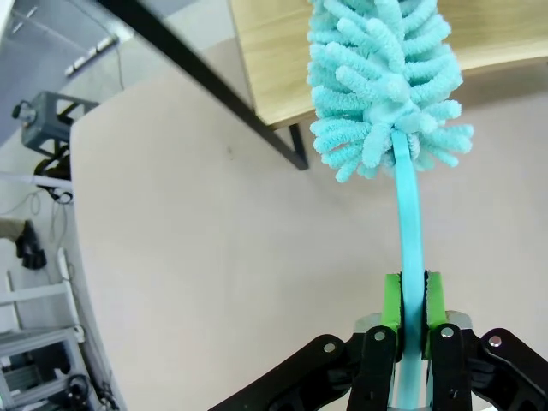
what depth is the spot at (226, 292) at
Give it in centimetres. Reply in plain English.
Close to 33.7 centimetres.
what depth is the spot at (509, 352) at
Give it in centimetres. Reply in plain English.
Close to 7.9 centimetres.
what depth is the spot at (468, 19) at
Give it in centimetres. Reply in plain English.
Close to 20.9 centimetres.
